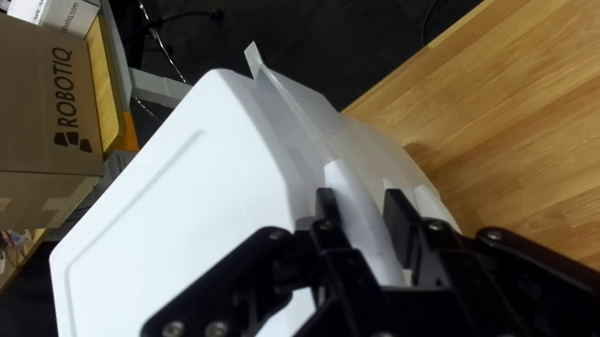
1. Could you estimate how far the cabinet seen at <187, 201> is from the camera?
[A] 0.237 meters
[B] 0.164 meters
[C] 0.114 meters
A
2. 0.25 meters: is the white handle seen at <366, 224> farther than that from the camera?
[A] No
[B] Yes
A
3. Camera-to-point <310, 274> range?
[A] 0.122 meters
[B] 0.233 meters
A
